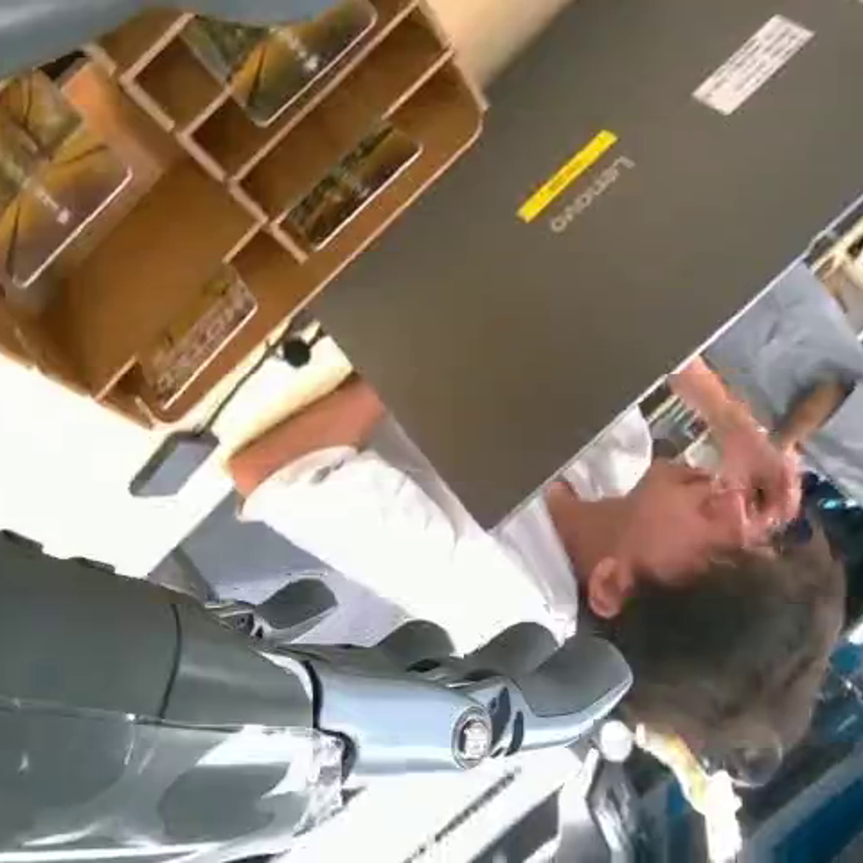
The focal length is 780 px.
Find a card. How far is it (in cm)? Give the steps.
Location: (371, 166)
Edge pixels: (296, 237), (404, 134)
Apparent size = sqrt((404 - 296)^2 + (237 - 134)^2) = 149 px
Physical size ≈ 5.9 cm
Distance from the camera = focal length * physical size / apparent size = 780 * 5.9 / 149 = 30.9 cm
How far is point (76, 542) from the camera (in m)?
0.662
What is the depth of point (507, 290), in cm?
49.3
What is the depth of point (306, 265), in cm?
33.9
